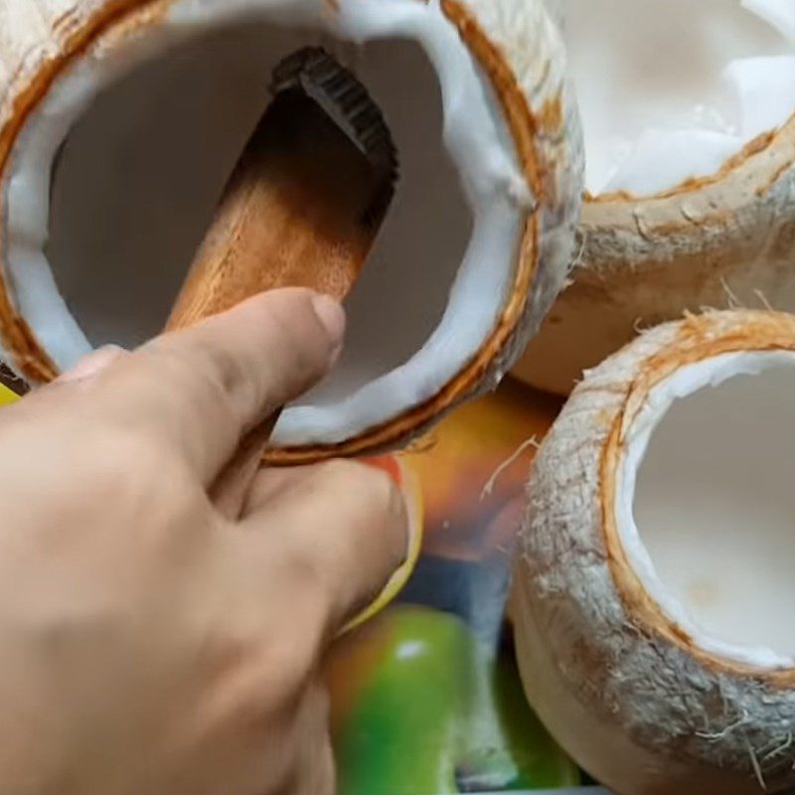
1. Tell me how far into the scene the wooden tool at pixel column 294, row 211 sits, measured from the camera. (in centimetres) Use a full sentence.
Seen from the camera, the wooden tool at pixel column 294, row 211 lies at a depth of 49.6 centimetres.
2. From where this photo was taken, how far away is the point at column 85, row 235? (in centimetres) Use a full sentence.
The point at column 85, row 235 sits 52.9 centimetres from the camera.
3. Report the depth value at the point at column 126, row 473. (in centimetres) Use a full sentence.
The depth of the point at column 126, row 473 is 38.7 centimetres.
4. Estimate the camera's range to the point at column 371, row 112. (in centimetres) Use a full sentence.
The range from the camera to the point at column 371, row 112 is 50.3 centimetres.
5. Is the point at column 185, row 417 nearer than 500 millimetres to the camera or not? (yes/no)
Yes.
